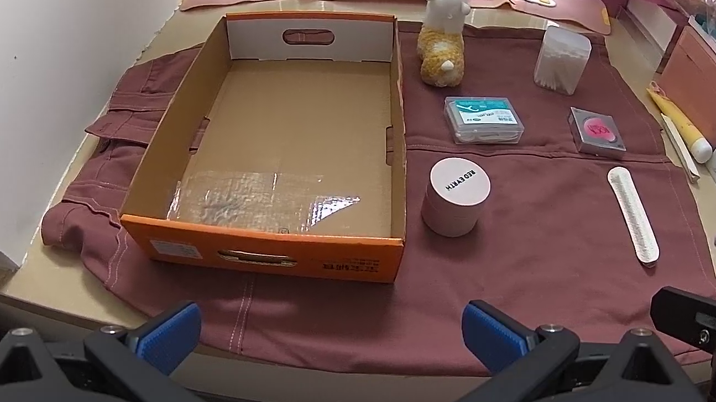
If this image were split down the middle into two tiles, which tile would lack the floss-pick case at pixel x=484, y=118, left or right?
left
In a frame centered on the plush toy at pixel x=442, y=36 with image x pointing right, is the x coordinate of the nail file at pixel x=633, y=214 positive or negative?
positive
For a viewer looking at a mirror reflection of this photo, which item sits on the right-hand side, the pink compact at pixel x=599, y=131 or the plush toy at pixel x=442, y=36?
the plush toy
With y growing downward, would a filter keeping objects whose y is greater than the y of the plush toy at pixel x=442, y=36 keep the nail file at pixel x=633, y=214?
yes
